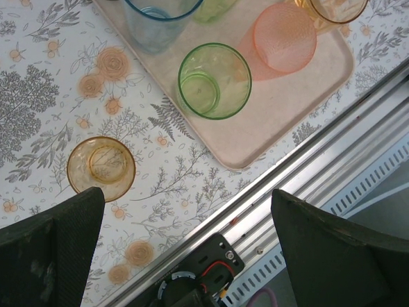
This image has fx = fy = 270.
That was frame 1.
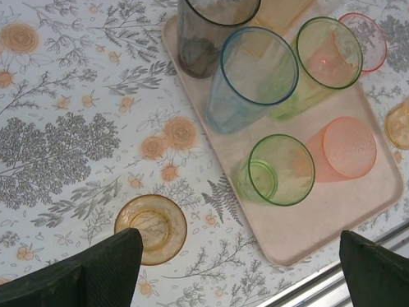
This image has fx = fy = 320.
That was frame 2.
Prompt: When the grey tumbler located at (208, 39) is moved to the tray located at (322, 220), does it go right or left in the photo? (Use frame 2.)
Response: Right.

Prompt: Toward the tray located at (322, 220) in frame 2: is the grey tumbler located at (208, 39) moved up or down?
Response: Down.

